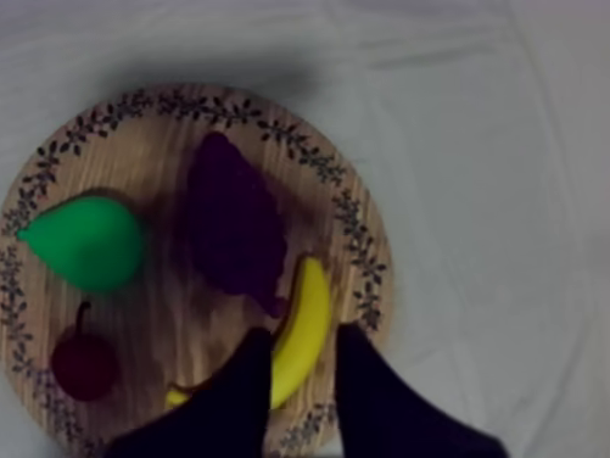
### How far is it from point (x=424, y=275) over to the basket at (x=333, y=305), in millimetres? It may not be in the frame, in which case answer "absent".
absent

